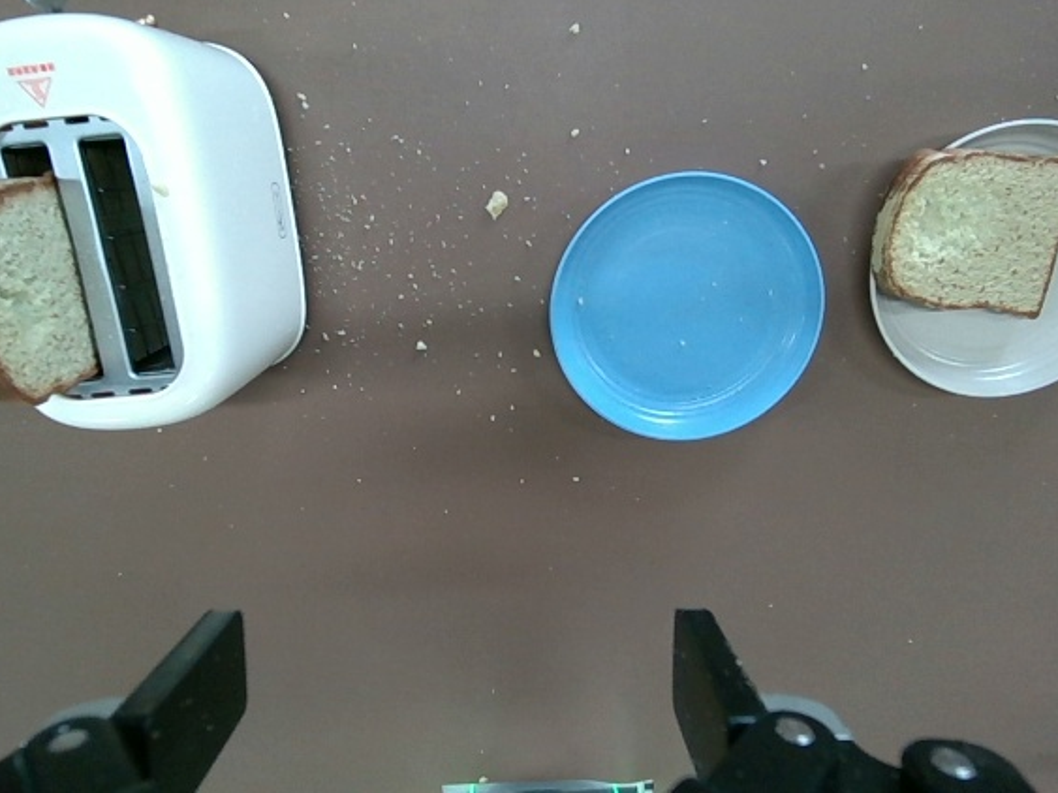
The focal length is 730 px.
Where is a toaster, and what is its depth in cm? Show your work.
Position in the image: (153, 126)
Edge pixels: (84, 14), (175, 421)
Size in pixels = √((175 − 84)² + (421 − 14)²) = 417 px
Real size ≈ 21.4 cm
Distance = focal length × real size / size in pixels = 730 × 21.4 / 417 = 37.5 cm
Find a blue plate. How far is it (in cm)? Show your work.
Position in the image: (686, 290)
Edge pixels: (551, 305), (824, 305)
Size in pixels = 824 − 551 = 273 px
Real size ≈ 19.6 cm
Distance = focal length × real size / size in pixels = 730 × 19.6 / 273 = 52.4 cm
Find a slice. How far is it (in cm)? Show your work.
Position in the image: (972, 220)
Edge pixels: (970, 307), (986, 152)
Size in pixels = √((986 − 970)² + (307 − 152)²) = 156 px
Real size ≈ 10.7 cm
Distance = focal length × real size / size in pixels = 730 × 10.7 / 156 = 50.1 cm
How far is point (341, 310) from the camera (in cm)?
55.5
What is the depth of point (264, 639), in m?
0.633
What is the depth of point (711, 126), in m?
0.515
